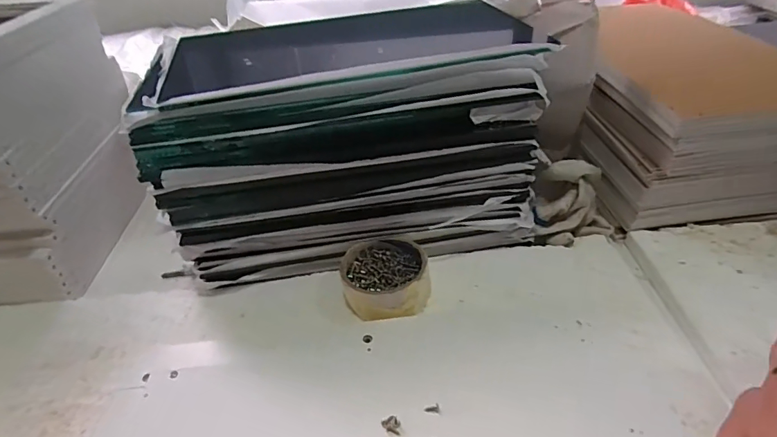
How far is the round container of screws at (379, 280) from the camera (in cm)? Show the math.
Endpoints: (341, 279), (430, 279)
Real size ≈ 8.8 cm
Size in the image = 430 - 341 = 89 px
Focal length ≈ 460 px
Distance = focal length · real size / size in the image = 460 · 8.8 / 89 = 45.5 cm
